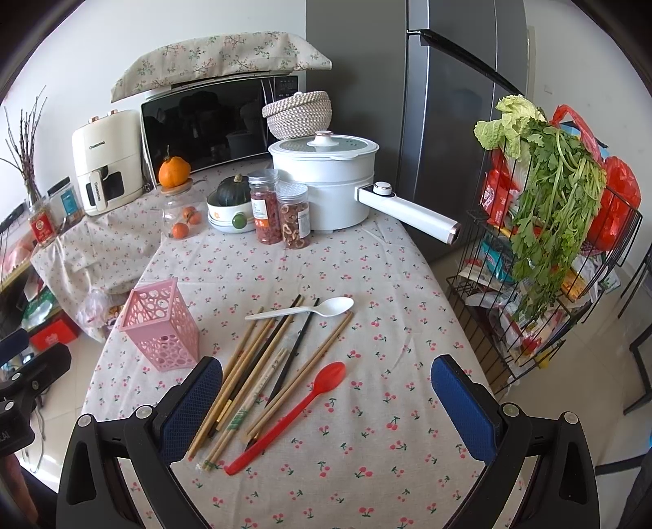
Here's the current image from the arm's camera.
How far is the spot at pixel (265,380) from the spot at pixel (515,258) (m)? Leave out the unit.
0.457
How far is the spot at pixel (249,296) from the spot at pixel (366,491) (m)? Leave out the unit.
0.327
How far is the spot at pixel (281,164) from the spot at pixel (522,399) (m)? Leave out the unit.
0.874
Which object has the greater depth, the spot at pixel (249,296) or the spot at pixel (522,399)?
spot at pixel (522,399)
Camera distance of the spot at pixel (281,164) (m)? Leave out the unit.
0.439
